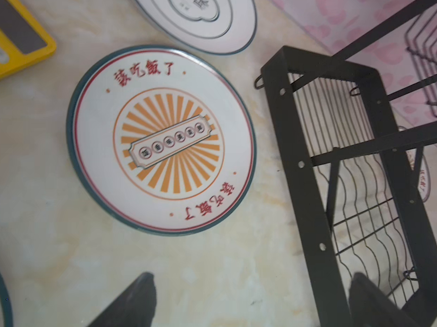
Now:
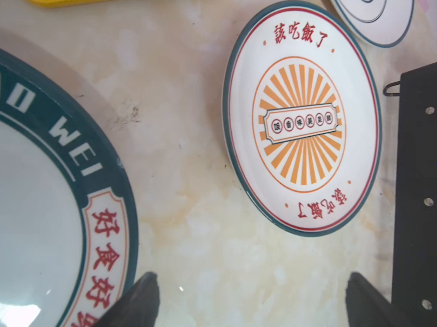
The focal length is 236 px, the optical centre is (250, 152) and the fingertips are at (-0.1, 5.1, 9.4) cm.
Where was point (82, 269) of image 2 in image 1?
out of view
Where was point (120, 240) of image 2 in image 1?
out of view
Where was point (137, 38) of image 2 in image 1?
out of view
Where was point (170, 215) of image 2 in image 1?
[53, 264]
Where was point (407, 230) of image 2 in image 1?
[296, 193]
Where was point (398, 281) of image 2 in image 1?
[303, 238]
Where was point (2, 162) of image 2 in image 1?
out of view
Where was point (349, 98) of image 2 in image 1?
[216, 105]
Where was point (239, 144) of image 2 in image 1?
[104, 182]
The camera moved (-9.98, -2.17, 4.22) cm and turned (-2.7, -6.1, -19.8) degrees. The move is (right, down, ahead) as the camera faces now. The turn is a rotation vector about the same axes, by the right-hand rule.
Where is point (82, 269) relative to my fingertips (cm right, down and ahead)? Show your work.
Match in image 1: out of view, so can't triangulate
Depth ~ 13.3 cm
Right of the camera ~ -9.5 cm
Down from the camera ~ 6.2 cm
From the fingertips = (right, down, depth) - fingertips = (-9.5, 6.2, 13.3) - (-0.1, 5.1, 9.4) = (-9.4, 1.1, 3.9) cm
Between the fingers? no
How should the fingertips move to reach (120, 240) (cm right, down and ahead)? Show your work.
Match in image 1: out of view, so can't triangulate
Depth ~ 13.5 cm
Right of the camera ~ -7.4 cm
Down from the camera ~ 4.7 cm
From the fingertips = (right, down, depth) - fingertips = (-7.4, 4.7, 13.5) - (-0.1, 5.1, 9.4) = (-7.3, -0.4, 4.1) cm
Between the fingers? no
